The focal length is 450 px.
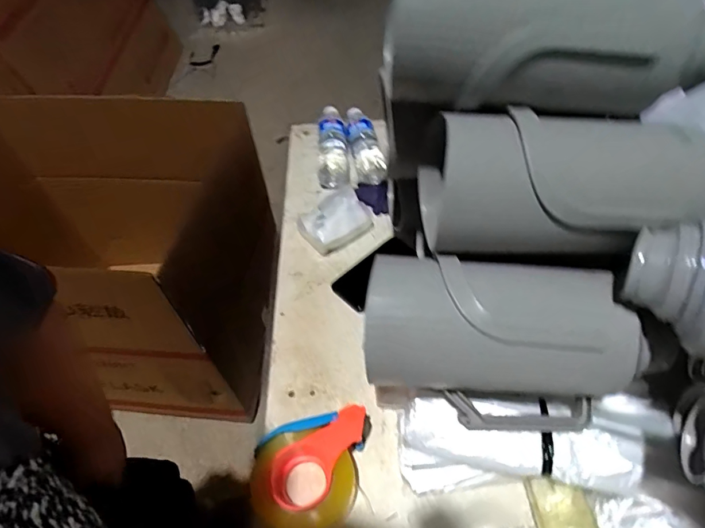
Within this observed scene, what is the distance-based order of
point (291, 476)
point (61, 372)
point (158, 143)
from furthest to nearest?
point (158, 143)
point (291, 476)
point (61, 372)

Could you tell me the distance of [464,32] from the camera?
17.56 inches

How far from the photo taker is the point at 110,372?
1088mm

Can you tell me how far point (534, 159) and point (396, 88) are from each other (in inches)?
6.95

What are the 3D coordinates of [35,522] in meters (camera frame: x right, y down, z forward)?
(-0.156, 0.127, 0.222)

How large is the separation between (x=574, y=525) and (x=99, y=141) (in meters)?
1.33

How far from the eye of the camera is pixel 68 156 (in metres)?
1.27

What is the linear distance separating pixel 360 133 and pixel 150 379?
778 millimetres

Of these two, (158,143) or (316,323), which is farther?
(158,143)

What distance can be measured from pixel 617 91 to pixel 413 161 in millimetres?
260

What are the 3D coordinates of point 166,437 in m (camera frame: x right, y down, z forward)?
(-0.530, 0.494, 1.282)

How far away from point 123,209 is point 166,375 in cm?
62.4

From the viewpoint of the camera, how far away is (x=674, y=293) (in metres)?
0.44

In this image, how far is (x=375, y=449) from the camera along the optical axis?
64.4cm

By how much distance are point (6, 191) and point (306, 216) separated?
1078mm

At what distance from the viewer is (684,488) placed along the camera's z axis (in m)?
0.52

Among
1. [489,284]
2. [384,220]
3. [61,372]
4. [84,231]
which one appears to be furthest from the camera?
[84,231]

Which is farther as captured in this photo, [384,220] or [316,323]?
[384,220]

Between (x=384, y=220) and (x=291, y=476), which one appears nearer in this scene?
(x=291, y=476)

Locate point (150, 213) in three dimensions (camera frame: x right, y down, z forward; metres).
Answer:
(-0.642, -0.162, 1.435)

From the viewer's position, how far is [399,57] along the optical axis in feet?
1.58

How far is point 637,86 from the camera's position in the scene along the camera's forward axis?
47.8 cm

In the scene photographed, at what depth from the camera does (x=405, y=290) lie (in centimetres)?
49.7
